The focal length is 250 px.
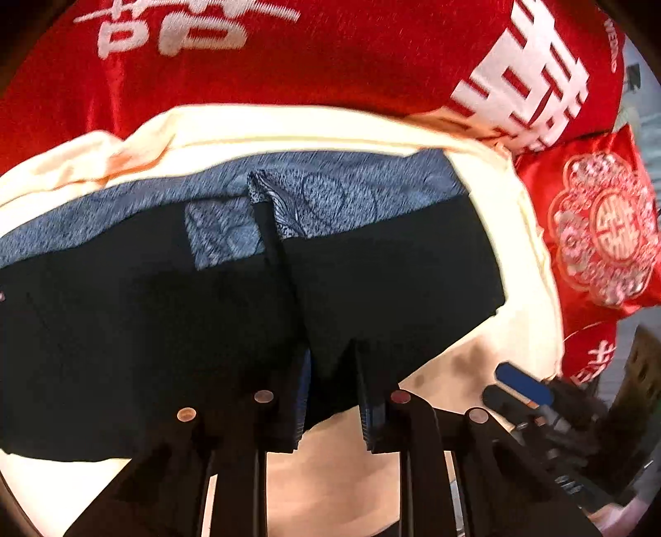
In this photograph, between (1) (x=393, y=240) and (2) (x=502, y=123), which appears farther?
(2) (x=502, y=123)

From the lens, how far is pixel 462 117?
0.240 meters

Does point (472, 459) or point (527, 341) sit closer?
point (472, 459)

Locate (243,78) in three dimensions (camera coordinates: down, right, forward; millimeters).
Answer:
(-164, -72, 148)

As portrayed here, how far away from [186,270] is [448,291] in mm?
176

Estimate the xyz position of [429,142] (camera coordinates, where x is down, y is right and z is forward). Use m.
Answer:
(-0.173, 0.120, 0.267)

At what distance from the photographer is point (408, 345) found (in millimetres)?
156

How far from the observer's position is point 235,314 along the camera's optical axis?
145mm

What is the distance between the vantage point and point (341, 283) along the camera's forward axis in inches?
5.95

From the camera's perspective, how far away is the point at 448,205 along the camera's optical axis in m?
0.185

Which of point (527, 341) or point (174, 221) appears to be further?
point (527, 341)

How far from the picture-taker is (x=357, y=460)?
176 mm

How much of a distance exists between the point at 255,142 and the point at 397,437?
22.6 cm

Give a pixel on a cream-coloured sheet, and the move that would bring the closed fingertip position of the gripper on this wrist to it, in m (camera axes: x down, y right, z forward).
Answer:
(517, 231), offset (-0.118, 0.304, 0.207)

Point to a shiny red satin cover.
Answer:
[331, 62]

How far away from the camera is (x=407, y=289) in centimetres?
16.1

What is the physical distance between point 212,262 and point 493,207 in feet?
1.207

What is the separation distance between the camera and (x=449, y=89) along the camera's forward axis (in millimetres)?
188

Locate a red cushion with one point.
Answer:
[599, 223]

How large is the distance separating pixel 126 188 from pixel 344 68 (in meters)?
0.197
